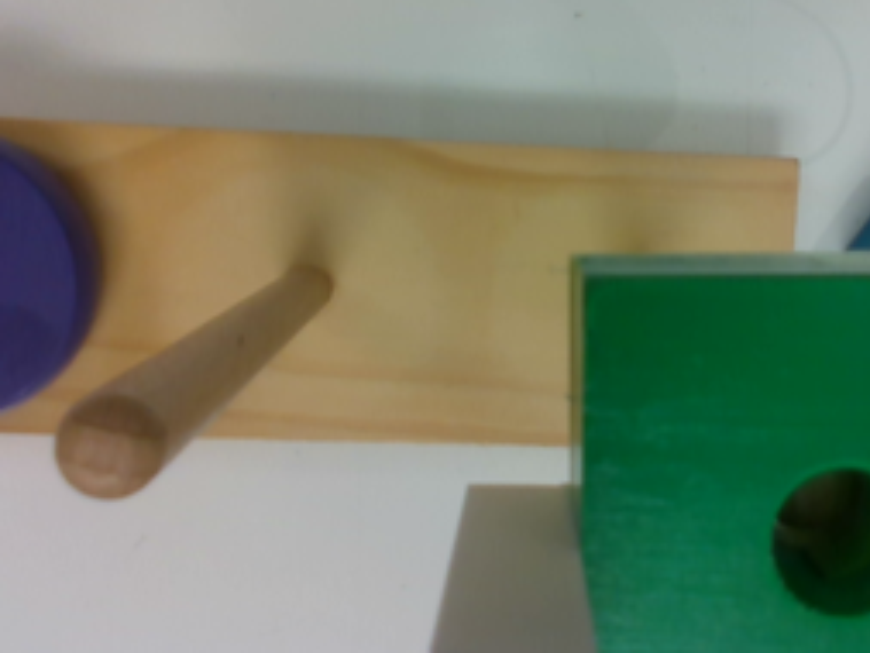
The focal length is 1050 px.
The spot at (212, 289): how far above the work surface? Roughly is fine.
2 centimeters

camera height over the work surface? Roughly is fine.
32 centimeters

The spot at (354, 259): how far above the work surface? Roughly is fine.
2 centimeters

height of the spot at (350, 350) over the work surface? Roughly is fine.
2 centimeters

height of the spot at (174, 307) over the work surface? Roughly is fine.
2 centimeters

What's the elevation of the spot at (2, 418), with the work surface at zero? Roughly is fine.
2 centimeters

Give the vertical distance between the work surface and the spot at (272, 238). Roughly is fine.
2 centimeters

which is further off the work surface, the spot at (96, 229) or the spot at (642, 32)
the spot at (96, 229)

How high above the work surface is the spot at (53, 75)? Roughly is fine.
0 centimeters

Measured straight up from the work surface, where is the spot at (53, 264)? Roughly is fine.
4 centimeters

